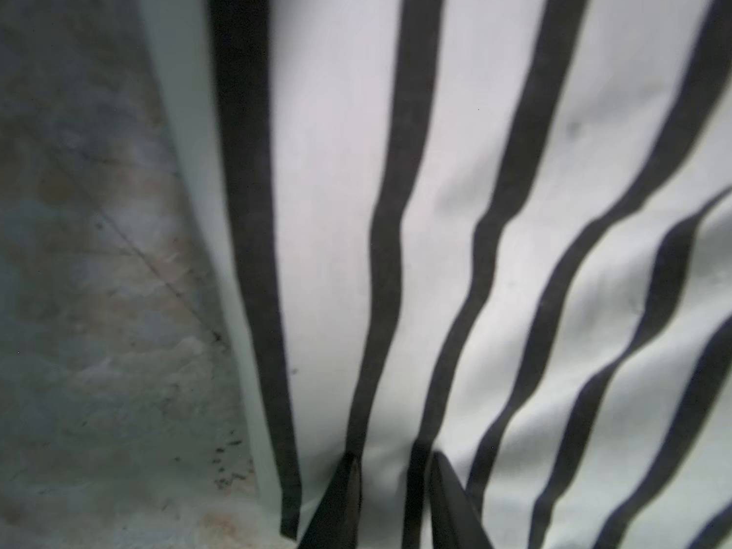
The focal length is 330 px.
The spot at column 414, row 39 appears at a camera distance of 5.2 cm.
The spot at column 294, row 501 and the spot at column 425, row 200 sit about 9.2 cm from each other.
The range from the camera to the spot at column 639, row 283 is 6.6 cm.
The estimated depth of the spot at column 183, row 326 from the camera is 8.0 cm.
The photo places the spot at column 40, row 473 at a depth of 9.6 cm.
